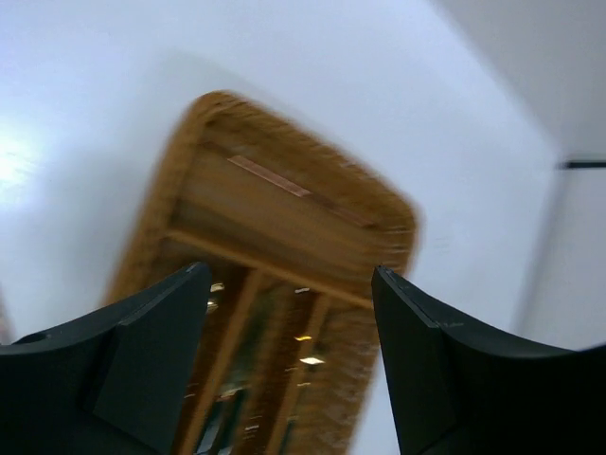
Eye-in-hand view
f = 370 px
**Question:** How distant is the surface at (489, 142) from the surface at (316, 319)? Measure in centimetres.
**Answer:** They're about 44.5 cm apart.

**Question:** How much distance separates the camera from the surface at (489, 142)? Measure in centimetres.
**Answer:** The depth is 61.1 cm.

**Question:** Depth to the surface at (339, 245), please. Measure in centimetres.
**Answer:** 44.4 cm from the camera.

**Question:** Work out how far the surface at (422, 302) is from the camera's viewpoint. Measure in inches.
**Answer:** Roughly 4.0 in.

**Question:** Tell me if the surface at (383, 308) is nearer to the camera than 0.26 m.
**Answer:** Yes

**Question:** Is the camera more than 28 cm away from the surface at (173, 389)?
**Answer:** No

